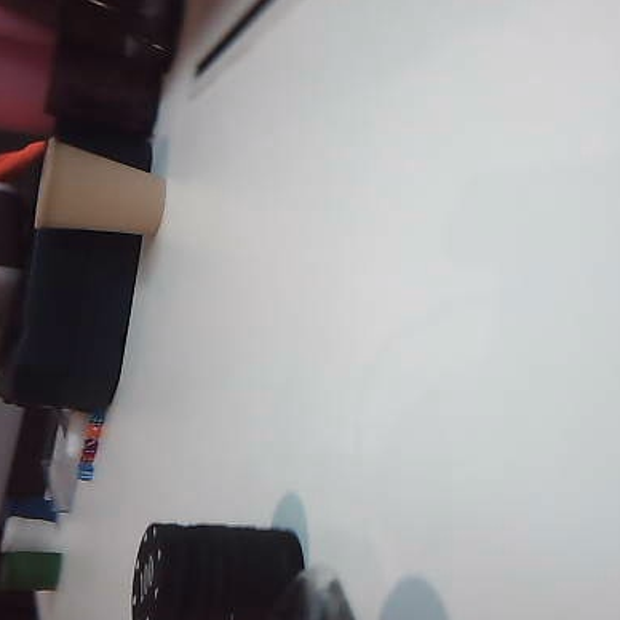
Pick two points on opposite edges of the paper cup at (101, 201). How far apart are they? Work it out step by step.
Actual span ≈ 5.9 cm
Opposite edges: (99, 230), (105, 158)
Span in the image = √((105 - 99)² + (230 - 158)²) = 72 px
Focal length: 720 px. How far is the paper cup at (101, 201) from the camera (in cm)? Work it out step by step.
Distance = focal length · actual span / span in the image = 720 · 5.9 / 72 = 59.0 cm
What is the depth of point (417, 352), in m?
0.228
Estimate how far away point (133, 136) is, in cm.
71.8
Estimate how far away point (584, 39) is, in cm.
17.8
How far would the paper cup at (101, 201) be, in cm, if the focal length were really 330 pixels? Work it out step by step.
Distance = focal length · actual span / span in the image = 330 · 5.9 / 72 = 27.0 cm
